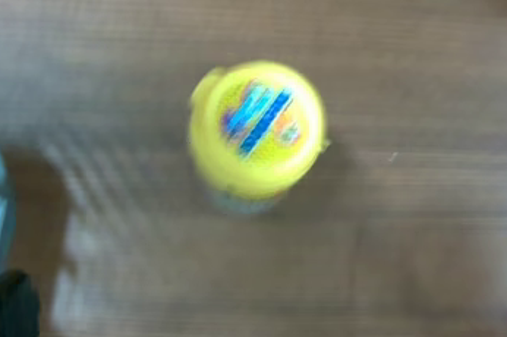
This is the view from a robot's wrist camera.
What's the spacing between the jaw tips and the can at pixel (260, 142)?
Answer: 10.0cm
